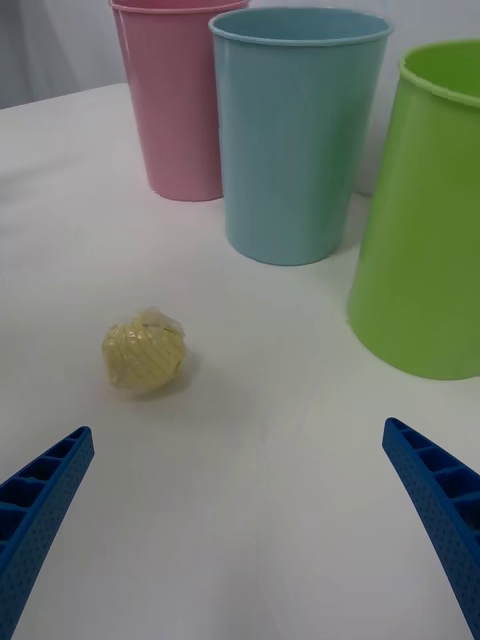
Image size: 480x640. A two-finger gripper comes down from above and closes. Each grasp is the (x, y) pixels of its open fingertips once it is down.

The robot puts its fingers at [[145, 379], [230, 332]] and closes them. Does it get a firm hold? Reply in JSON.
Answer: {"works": false, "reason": "slips"}

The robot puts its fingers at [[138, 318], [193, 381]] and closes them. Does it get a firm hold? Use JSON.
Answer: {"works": true}

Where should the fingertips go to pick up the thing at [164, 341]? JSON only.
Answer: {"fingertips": [[97, 366], [192, 340]]}

